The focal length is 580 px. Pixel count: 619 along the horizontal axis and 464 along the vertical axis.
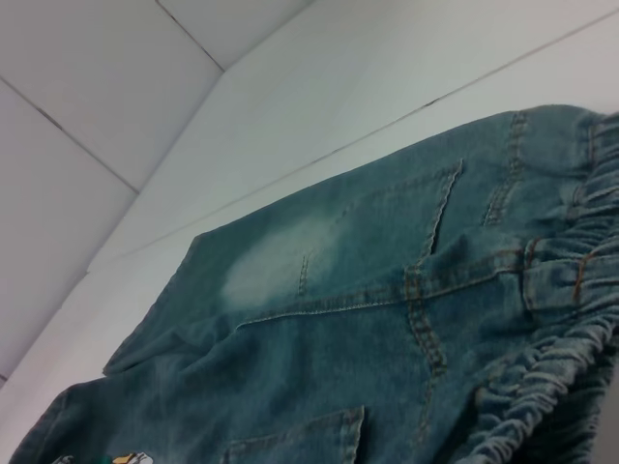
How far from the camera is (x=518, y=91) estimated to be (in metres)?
0.42

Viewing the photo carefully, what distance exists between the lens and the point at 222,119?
1.04m

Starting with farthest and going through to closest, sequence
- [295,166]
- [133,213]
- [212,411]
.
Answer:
[133,213], [295,166], [212,411]

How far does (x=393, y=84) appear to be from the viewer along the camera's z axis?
597mm

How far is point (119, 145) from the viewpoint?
3.617ft

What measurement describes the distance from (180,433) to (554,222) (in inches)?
11.40

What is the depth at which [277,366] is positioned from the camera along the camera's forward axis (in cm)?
37.1

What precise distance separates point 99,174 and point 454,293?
902 millimetres

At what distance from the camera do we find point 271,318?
388 millimetres

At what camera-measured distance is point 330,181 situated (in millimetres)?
514

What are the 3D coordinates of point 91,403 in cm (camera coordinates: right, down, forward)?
(-20.2, 15.4, 53.4)

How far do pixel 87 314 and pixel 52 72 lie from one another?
0.47 m

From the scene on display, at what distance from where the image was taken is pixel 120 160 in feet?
3.60

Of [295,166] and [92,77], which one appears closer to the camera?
[295,166]

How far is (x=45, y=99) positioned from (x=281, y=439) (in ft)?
2.92

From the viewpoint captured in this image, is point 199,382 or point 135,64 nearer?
point 199,382

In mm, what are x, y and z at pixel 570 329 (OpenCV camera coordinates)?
(107, 40, 248)

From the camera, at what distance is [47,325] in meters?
0.94

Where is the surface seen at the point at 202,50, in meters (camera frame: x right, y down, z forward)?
(-0.244, -0.396, 1.276)

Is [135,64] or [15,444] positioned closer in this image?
[15,444]

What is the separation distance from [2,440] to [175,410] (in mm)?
405

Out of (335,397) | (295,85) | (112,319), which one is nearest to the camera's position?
(335,397)

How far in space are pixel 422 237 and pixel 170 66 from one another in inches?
38.77
